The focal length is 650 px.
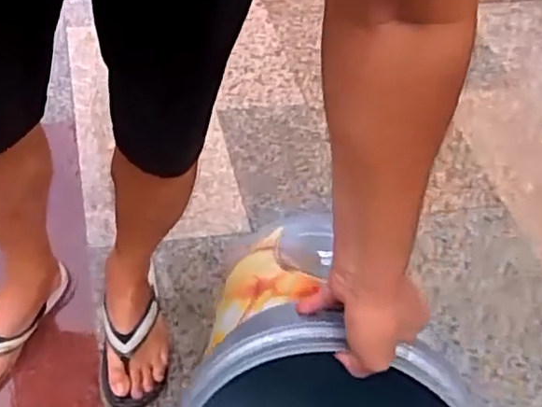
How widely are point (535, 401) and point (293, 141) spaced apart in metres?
0.590

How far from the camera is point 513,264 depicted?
4.232 ft

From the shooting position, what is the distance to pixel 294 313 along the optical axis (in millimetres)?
696

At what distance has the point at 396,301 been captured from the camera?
22.76 inches

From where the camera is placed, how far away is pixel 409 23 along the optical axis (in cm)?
42.0

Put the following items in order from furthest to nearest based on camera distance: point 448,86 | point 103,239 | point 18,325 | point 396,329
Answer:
point 103,239, point 18,325, point 396,329, point 448,86

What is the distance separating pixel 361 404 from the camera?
790 mm

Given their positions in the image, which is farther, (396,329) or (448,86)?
(396,329)

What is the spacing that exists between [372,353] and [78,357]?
0.574m

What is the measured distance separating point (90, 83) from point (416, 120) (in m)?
1.018

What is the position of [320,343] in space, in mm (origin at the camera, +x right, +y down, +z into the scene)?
(40, 128, 662)

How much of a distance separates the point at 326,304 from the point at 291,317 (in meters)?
0.052

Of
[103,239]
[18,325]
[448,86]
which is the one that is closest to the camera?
[448,86]

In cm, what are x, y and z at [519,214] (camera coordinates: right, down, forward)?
(45.8, 1.1, 138.9)

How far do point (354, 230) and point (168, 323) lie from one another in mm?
595

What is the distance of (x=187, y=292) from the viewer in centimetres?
112.4

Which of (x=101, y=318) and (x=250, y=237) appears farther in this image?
(x=250, y=237)

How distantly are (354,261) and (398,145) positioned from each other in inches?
4.95

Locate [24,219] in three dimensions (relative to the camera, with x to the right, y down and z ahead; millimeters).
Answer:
(-333, 24, 847)

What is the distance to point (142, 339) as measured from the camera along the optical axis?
3.321 feet

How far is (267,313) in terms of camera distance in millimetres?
727

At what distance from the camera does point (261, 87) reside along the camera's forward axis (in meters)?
1.434

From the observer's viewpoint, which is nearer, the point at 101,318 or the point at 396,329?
the point at 396,329
